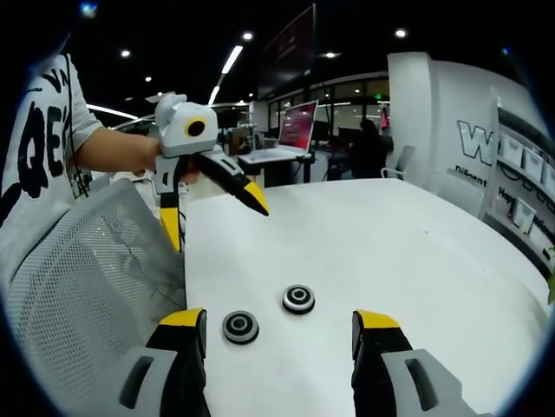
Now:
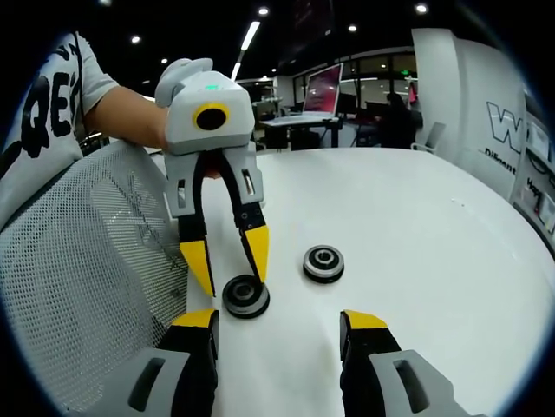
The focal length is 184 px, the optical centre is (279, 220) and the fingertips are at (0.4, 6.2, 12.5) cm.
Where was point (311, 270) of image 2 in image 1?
[289, 305]
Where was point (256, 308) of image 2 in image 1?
[249, 337]
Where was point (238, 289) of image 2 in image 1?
[235, 322]
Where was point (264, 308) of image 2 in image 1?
[255, 337]
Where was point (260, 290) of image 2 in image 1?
[251, 322]
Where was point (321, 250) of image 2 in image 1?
[296, 289]
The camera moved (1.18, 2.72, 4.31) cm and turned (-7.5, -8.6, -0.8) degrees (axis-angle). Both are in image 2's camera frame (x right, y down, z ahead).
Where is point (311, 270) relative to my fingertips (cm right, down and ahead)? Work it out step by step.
Same point in image 1: (289, 305)
Lens distortion: small
Without the rotation = (289, 305) rotated by (7.5, 8.6, 0.8) degrees = (315, 279)
Disparity in y = 279 - 270 = 9 px, too small to triangulate
Estimated depth ≈ 17.3 cm
Right of the camera ≈ 3.2 cm
Down from the camera ≈ 4.9 cm
Offset = (right, down, depth) - fingertips = (3.2, 4.9, 17.3) - (0.4, 6.2, 12.5) = (2.8, -1.3, 4.8) cm
Would closing now pinch that exact spot? no
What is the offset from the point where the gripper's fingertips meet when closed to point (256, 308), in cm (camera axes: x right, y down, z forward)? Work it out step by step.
Same point in image 1: (249, 337)
Lens distortion: too large to triangulate
Estimated depth ≈ 14.3 cm
Right of the camera ≈ -1.9 cm
Down from the camera ≈ 7.5 cm
Offset = (right, down, depth) - fingertips = (-1.9, 7.5, 14.3) - (0.4, 6.2, 12.5) = (-2.3, 1.3, 1.8) cm
Would closing now pinch that exact spot? no
